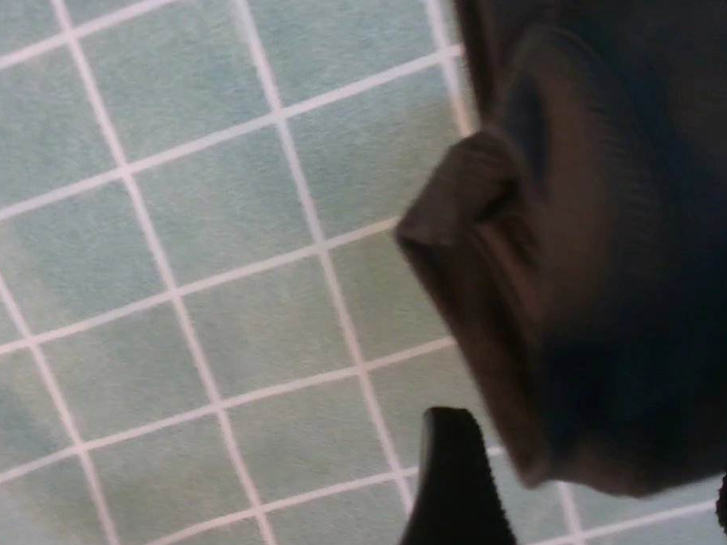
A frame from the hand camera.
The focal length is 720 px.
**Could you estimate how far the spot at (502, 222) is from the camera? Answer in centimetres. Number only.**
18.9

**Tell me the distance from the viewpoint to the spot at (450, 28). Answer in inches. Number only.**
7.5

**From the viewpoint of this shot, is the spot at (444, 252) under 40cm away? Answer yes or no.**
Yes.

